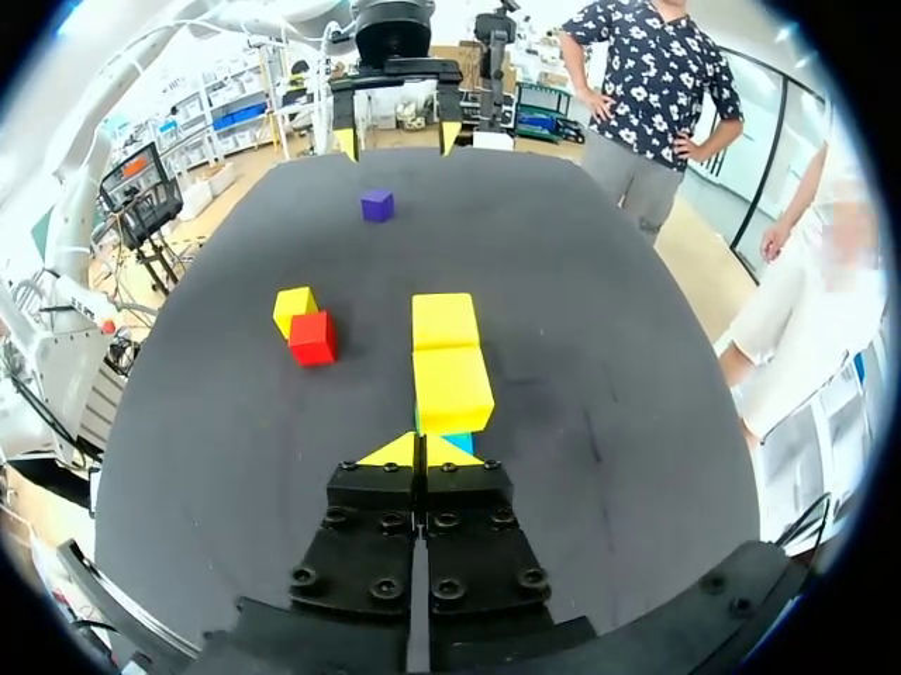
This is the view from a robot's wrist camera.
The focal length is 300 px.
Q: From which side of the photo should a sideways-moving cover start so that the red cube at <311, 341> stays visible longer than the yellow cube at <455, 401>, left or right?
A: Right
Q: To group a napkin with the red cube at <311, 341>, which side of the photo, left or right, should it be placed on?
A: Left
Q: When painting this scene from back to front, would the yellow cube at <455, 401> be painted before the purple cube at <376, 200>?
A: No
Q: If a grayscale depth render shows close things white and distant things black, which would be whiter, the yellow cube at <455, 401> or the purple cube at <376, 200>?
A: The yellow cube
